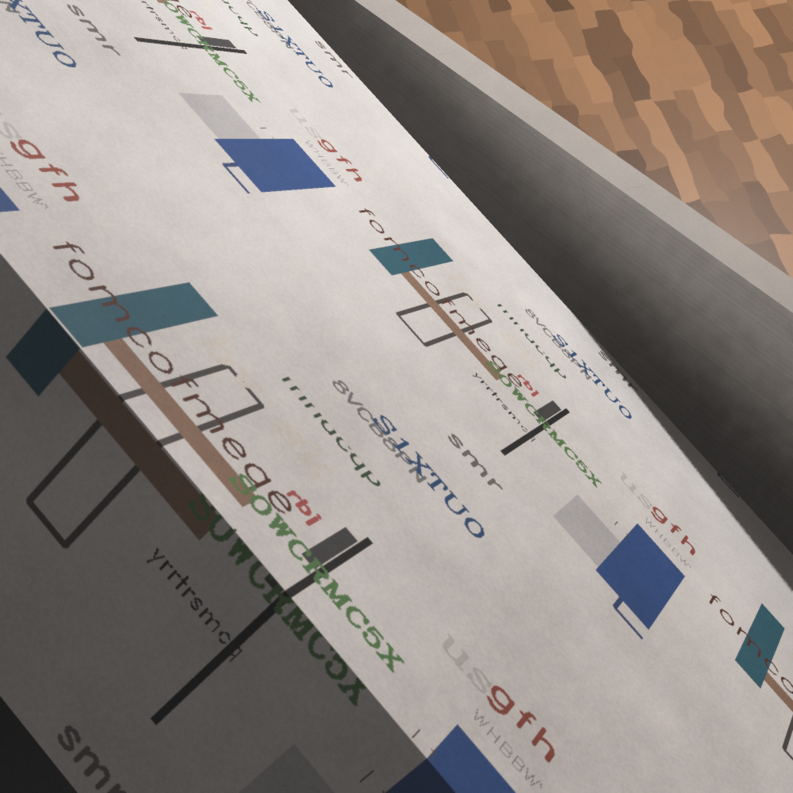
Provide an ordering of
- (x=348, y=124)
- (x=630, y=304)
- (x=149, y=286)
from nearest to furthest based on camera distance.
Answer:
1. (x=149, y=286)
2. (x=348, y=124)
3. (x=630, y=304)

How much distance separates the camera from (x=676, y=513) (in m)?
0.338

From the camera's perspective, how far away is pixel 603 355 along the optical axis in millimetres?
385

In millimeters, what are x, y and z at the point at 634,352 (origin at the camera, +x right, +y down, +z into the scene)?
(72, -13, 429)

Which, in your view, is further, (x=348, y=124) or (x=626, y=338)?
(x=626, y=338)

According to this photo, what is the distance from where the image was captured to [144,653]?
0.211 metres

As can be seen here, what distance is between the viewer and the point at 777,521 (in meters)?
0.423

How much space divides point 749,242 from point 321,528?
0.359 metres

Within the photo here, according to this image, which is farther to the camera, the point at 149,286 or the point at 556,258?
the point at 556,258

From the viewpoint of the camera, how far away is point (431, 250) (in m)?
0.346

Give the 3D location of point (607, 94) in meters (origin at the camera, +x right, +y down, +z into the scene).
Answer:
(0.087, -0.124, 0.584)

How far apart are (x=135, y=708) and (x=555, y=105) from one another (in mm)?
415

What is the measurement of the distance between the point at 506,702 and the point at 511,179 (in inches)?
9.18

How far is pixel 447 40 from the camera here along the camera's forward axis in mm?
423

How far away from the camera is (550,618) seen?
0.252m

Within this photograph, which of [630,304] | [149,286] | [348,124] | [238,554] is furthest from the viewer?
[630,304]

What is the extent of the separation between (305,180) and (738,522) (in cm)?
14.4

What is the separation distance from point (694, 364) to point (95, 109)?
0.206 m

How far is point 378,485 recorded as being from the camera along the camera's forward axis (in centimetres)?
24.1

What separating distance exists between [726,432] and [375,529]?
0.694 feet

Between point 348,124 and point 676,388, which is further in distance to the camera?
point 676,388

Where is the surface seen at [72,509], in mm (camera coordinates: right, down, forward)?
(-48, 17, 211)

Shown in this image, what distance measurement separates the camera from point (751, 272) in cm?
37.1
